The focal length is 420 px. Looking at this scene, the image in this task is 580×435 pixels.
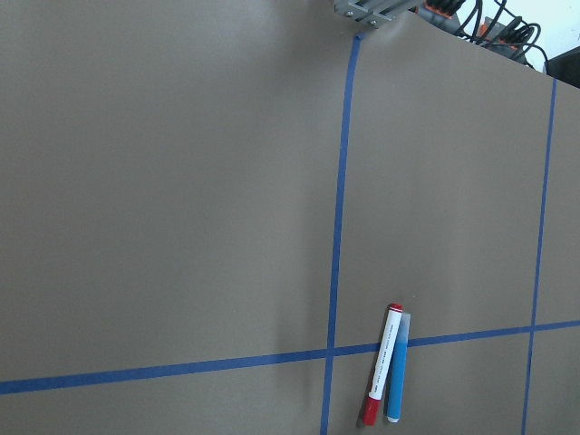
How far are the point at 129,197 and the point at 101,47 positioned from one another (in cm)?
12.4

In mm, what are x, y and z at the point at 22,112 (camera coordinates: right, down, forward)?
(-203, -81, 318)

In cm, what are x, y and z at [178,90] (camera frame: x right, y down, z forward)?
(-9.9, -11.5, 37.5)

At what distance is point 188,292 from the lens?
0.389 meters

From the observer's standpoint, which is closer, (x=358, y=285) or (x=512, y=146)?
(x=358, y=285)

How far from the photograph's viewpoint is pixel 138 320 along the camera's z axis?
368 millimetres

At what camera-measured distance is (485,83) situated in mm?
581

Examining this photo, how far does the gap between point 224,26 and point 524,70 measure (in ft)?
1.547

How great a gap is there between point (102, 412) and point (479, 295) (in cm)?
49.5

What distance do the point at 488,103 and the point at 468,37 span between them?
0.128m

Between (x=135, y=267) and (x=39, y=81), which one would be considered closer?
(x=39, y=81)

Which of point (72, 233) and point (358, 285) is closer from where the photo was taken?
point (72, 233)

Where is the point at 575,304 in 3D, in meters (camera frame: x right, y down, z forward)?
(0.497, 0.148, 0.728)

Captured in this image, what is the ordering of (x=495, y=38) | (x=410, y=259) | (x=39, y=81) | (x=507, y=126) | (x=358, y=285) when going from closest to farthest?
1. (x=39, y=81)
2. (x=358, y=285)
3. (x=410, y=259)
4. (x=507, y=126)
5. (x=495, y=38)

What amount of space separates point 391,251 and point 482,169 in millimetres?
196

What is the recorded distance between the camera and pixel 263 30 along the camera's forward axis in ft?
1.356

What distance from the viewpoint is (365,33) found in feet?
1.557

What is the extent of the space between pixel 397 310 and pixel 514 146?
1.046 feet

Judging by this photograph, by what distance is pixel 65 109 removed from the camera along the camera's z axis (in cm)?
33.2

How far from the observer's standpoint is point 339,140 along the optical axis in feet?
1.525

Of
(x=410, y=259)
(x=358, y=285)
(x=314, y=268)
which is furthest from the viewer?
(x=410, y=259)

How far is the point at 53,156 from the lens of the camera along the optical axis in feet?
1.082

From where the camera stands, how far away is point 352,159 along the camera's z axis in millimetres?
475
